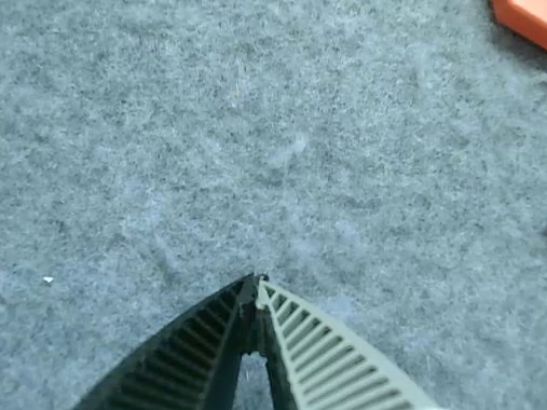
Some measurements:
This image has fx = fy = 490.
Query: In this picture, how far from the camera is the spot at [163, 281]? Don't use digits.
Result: Sixteen centimetres
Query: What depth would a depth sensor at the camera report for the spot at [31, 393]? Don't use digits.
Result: Fifteen centimetres
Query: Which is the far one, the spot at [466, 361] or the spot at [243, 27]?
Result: The spot at [243, 27]
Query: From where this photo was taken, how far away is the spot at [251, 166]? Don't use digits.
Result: Seventeen centimetres
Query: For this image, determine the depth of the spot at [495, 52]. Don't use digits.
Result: Eighteen centimetres
